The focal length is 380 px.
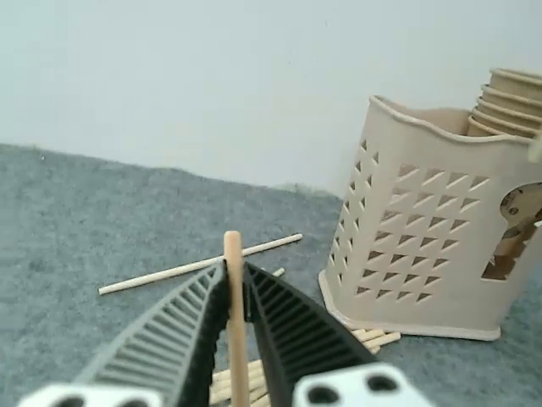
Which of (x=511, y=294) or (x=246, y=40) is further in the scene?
(x=246, y=40)

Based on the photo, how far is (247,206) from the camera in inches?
17.22

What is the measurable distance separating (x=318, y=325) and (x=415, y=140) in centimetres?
17.6

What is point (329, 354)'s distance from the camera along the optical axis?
0.09 meters

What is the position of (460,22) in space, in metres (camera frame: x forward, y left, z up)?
(0.406, -0.200, 0.195)

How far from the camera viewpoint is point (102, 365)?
0.08 metres

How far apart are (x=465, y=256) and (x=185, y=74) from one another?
36.7cm

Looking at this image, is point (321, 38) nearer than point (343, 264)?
No

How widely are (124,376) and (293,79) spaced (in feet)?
1.40

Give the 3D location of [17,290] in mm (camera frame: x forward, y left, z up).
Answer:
(279, 185, -61)

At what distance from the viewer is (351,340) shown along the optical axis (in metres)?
0.09

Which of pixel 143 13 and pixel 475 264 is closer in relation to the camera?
pixel 475 264

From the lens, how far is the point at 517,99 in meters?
0.25

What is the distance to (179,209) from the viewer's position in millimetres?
413

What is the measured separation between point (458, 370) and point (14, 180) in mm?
444

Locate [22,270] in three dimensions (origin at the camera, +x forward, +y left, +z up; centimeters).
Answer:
(29.8, 19.3, -4.9)

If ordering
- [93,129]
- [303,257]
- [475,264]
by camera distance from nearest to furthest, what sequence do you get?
[475,264] < [303,257] < [93,129]

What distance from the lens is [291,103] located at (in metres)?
0.47

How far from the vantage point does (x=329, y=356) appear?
0.09 m

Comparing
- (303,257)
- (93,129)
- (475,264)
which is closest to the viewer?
(475,264)

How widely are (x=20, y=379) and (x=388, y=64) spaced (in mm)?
438

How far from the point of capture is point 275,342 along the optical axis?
0.308 feet

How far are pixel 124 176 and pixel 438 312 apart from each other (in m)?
0.35
